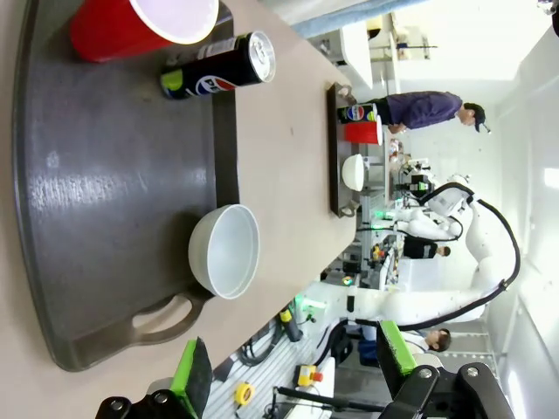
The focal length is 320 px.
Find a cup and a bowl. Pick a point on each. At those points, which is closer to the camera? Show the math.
Cup: pixel (140, 26), depth ≈ 16.1 cm
Bowl: pixel (225, 251), depth ≈ 40.7 cm
Comparison: 16.1 < 40.7
Closer: cup
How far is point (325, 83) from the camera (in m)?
0.75
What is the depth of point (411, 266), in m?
2.46
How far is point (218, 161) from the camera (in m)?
0.40
